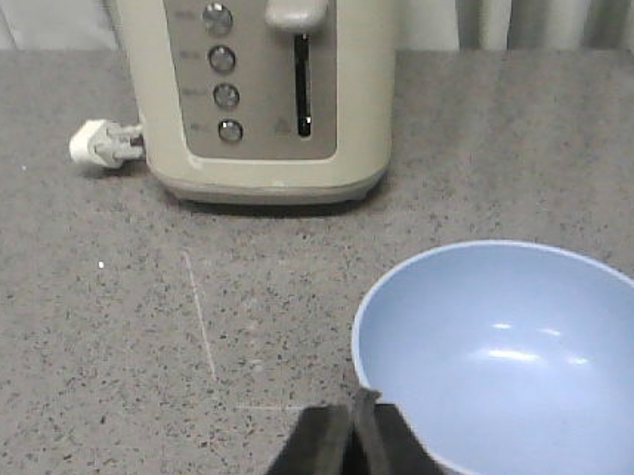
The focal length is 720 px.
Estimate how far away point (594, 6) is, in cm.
62.4
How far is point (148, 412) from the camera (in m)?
0.327
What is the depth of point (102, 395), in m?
0.334
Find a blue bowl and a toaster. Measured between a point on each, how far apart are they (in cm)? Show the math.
Blue bowl: pixel (543, 376), depth ≈ 33.2 cm
Toaster: pixel (260, 59), depth ≈ 36.5 cm
Gap in the image plane ≈ 20.4 cm
Depth gap = 36.5 - 33.2 = 3.3 cm
Total distance = √(gap in the image plane² + depth gap²) = √(20.4² + 3.3²) = 20.7 cm
